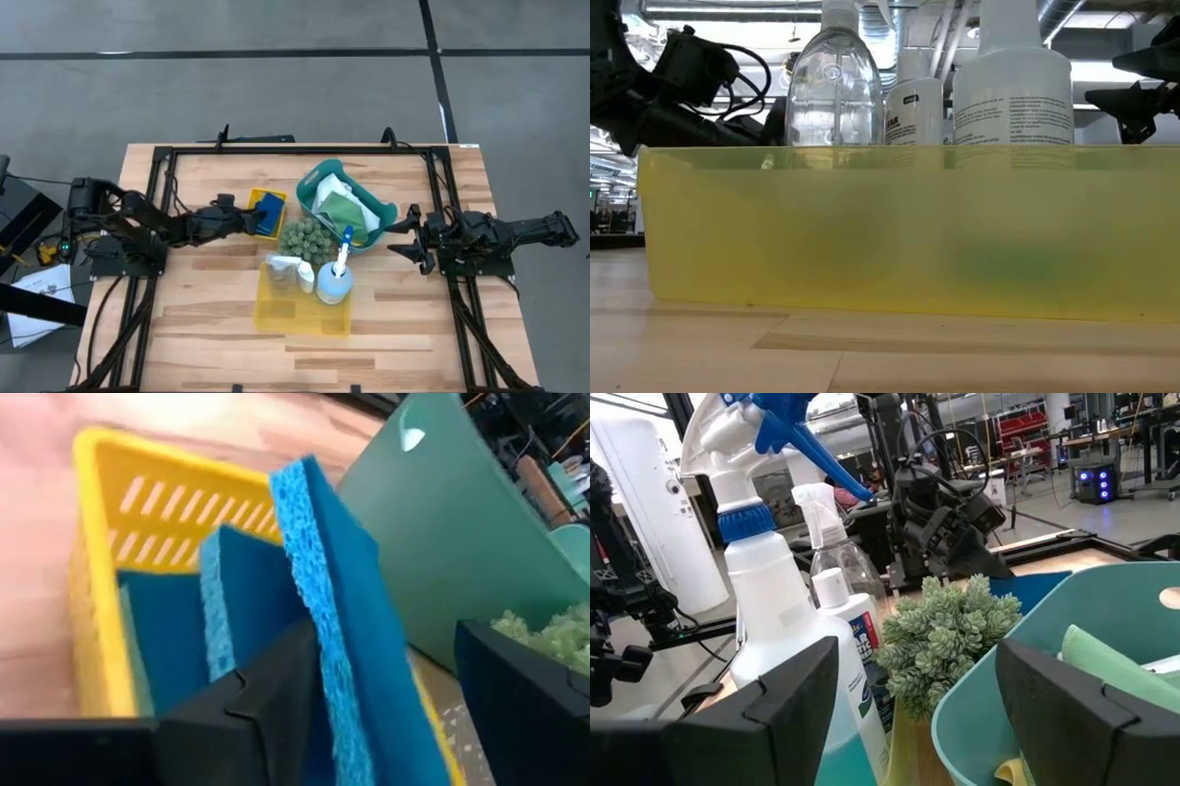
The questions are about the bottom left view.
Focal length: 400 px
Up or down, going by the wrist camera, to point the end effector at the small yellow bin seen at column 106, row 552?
up
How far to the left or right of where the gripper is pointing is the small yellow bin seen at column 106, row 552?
7.2 cm left
